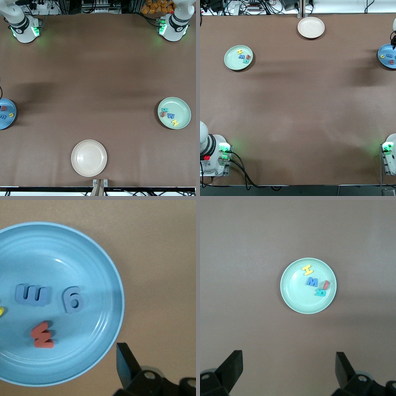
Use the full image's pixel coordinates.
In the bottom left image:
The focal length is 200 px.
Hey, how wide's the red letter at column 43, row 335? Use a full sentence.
To grasp the red letter at column 43, row 335, the gripper must open about 2 cm.
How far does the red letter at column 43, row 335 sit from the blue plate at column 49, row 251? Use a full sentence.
The segment joining the blue plate at column 49, row 251 and the red letter at column 43, row 335 has a length of 10 cm.
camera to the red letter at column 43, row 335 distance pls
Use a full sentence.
The camera sees the red letter at column 43, row 335 at a depth of 25 cm.
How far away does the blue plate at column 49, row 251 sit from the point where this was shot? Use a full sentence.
The distance from the camera to the blue plate at column 49, row 251 is 24 cm.
